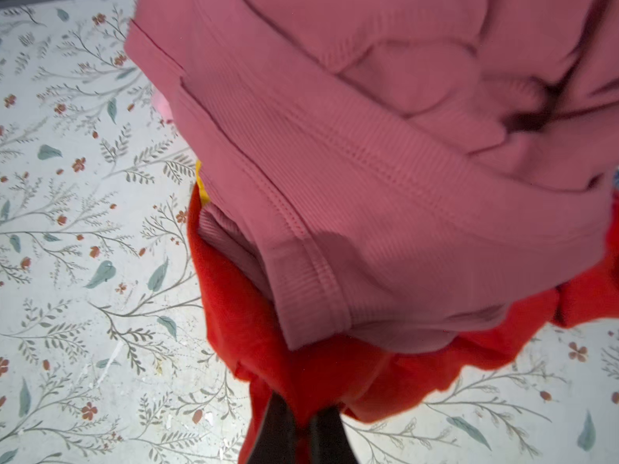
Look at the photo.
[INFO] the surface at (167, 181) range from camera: 11 inches.
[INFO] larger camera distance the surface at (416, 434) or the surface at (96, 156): The surface at (96, 156).
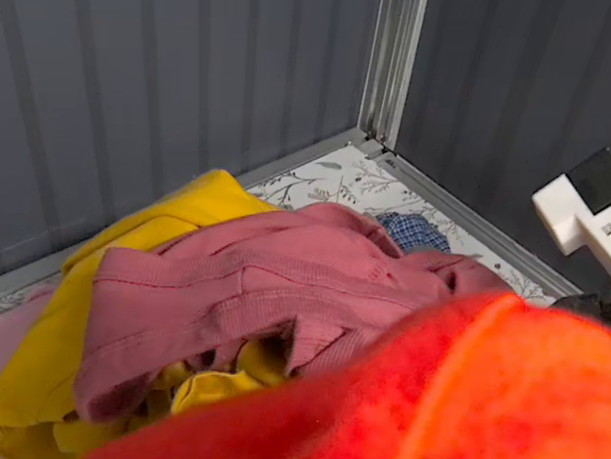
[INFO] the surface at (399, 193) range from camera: 28 inches.
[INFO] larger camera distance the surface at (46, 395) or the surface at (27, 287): The surface at (27, 287).
